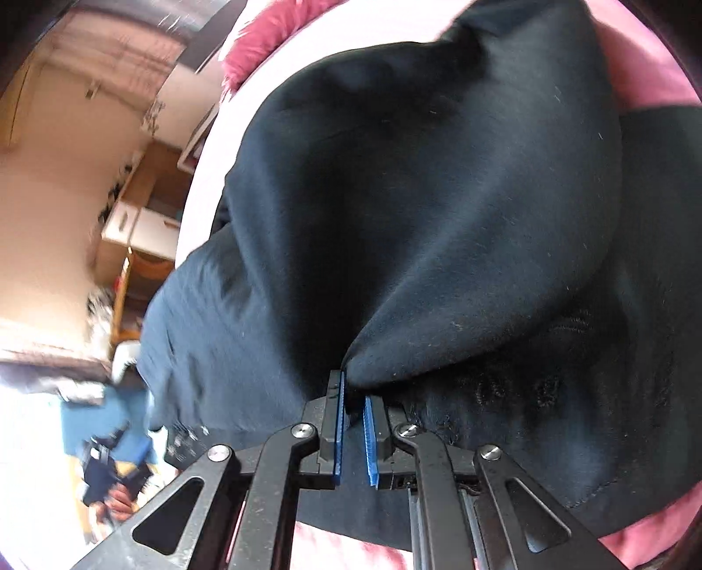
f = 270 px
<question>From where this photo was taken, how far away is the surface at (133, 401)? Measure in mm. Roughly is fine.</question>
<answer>The surface at (133, 401) sits about 983 mm away.</answer>
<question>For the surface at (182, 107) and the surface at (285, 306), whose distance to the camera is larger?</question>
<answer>The surface at (182, 107) is the more distant one.</answer>
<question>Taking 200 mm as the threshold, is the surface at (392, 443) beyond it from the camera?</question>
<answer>No.</answer>
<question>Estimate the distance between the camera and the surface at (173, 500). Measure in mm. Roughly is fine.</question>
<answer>Estimated at 44 mm.</answer>
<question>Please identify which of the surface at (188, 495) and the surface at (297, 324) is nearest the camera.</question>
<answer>Looks like the surface at (188, 495).</answer>
